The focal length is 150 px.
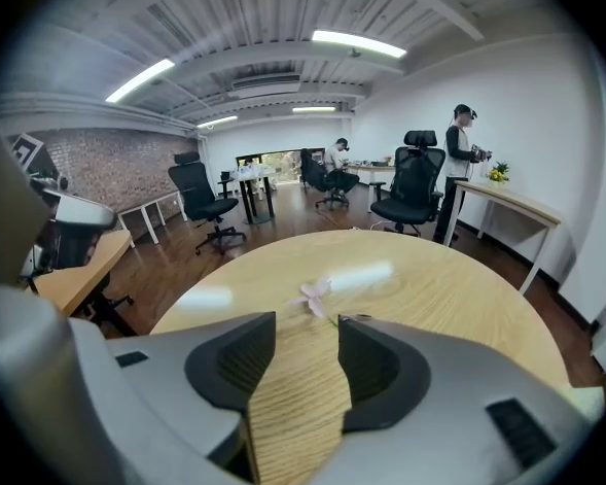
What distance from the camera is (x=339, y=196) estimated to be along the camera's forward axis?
8.499ft

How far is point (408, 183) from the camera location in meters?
1.25

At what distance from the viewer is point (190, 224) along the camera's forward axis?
100.49 inches

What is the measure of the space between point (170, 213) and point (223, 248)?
2741 millimetres

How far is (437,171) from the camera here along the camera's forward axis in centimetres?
102.8

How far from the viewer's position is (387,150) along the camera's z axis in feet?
9.30

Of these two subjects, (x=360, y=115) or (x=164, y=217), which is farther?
(x=360, y=115)

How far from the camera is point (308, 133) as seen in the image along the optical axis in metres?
4.41

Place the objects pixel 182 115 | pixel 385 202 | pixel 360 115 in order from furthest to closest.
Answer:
pixel 360 115
pixel 182 115
pixel 385 202

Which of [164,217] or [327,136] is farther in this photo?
[327,136]

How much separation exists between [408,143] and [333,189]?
1.54m

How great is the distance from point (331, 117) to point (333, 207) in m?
3.46

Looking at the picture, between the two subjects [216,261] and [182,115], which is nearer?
[216,261]

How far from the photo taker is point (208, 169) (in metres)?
4.44

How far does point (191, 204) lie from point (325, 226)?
1621mm

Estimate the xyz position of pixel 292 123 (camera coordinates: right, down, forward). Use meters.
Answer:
(-0.348, -3.789, 4.189)

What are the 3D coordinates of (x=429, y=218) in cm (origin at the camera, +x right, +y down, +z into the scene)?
(104.9, -19.3, 106.2)

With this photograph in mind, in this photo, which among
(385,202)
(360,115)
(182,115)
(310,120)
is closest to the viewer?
(385,202)

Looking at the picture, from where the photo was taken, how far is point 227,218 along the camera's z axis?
262.0cm

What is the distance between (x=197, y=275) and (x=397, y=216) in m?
1.80

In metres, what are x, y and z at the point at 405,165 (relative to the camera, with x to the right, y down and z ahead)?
(0.998, -0.749, 1.242)

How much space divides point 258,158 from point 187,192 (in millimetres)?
4012

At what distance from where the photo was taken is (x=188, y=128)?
3244 millimetres
